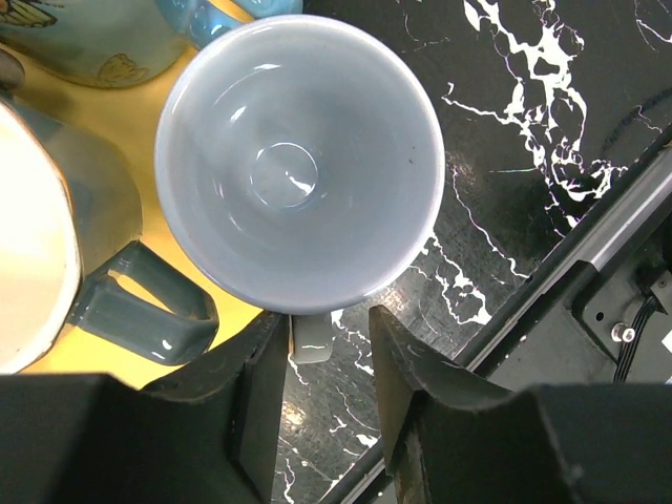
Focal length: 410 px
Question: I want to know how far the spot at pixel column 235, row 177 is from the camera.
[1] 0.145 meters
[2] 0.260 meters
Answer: 1

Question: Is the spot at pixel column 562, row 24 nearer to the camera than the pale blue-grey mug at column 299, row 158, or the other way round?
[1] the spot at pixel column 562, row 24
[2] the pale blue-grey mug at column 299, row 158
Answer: 2

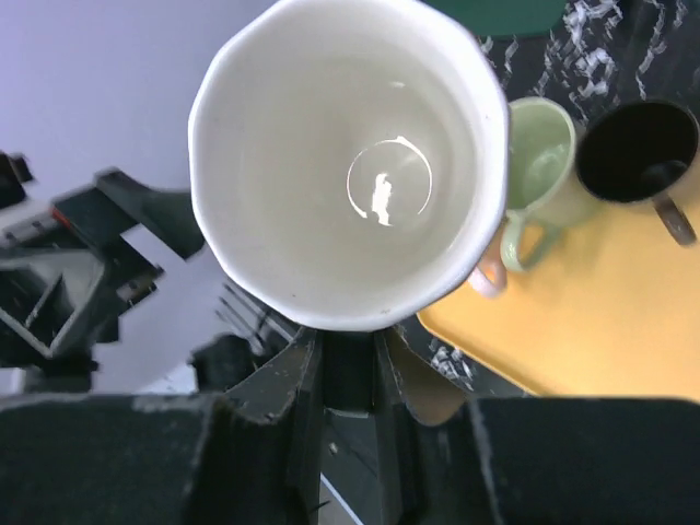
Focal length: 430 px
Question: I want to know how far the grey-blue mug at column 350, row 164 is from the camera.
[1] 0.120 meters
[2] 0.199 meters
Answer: 1

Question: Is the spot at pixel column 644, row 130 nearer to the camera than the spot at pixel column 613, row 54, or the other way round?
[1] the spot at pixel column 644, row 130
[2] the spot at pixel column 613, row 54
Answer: 1

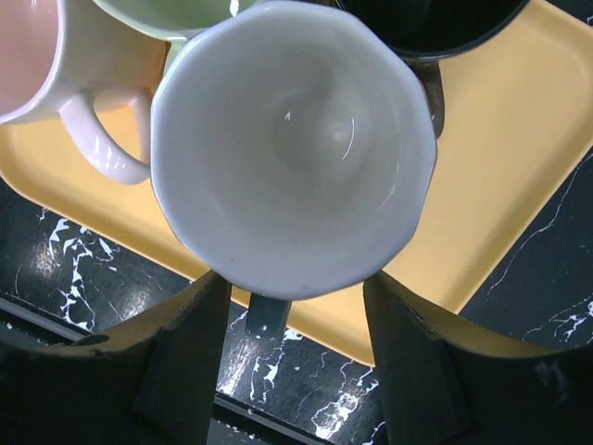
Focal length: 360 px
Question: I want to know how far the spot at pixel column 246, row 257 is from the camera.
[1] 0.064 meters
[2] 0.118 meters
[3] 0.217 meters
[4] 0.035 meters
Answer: 2

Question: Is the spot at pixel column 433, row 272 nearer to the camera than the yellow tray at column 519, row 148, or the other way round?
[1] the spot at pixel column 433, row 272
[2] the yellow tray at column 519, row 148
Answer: 2

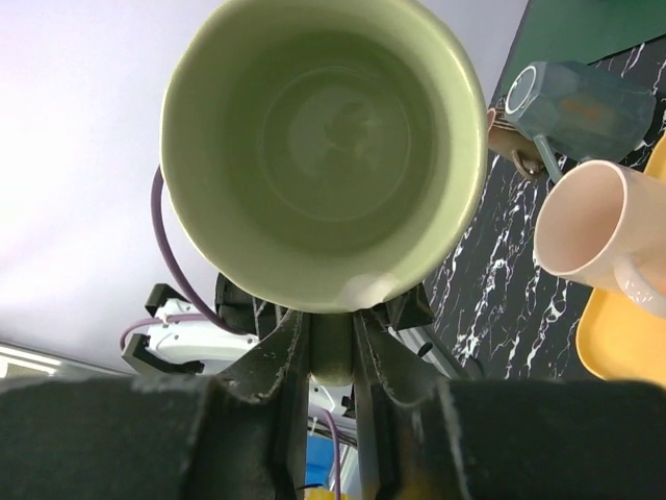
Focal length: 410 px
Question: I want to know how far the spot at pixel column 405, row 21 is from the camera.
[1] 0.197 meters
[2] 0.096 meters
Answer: 2

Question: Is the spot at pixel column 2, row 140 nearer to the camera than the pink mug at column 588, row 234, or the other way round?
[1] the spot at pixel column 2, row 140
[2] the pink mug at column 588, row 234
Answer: 2

